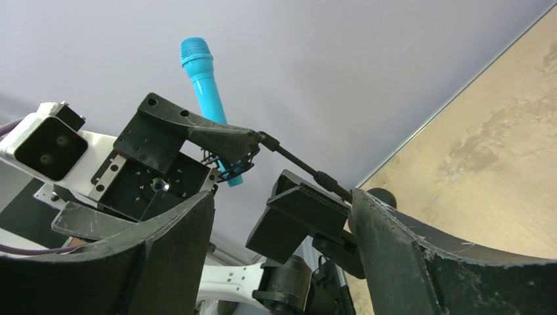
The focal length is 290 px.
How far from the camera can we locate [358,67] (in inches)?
23.35

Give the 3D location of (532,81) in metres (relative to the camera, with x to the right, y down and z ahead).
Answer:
(0.388, -0.126, 0.440)

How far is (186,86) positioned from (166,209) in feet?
1.376

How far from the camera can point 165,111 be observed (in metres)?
0.256

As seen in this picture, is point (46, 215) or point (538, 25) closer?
point (538, 25)

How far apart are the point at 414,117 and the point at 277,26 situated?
0.360 meters

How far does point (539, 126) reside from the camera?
390 millimetres

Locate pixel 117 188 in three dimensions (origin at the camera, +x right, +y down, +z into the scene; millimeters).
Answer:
(-147, 24, 251)

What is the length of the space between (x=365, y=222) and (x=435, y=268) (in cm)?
5.6

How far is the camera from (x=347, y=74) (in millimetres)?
599

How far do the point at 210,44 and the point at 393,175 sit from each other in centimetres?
45.3

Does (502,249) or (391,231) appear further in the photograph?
(502,249)

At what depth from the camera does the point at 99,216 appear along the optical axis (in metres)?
0.209

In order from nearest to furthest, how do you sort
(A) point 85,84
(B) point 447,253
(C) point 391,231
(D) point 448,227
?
(B) point 447,253, (C) point 391,231, (D) point 448,227, (A) point 85,84

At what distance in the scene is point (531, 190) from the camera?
351 mm

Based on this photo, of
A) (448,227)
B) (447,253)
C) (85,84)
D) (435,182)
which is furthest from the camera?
(85,84)

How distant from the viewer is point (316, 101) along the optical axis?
62.5 centimetres

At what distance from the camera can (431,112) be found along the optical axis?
0.636 metres

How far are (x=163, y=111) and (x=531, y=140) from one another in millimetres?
467

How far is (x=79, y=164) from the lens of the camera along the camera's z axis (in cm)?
24.2

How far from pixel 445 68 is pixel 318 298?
0.523m

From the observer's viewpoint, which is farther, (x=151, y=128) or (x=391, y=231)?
(x=151, y=128)

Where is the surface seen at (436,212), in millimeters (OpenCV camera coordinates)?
(240, 81, 446)
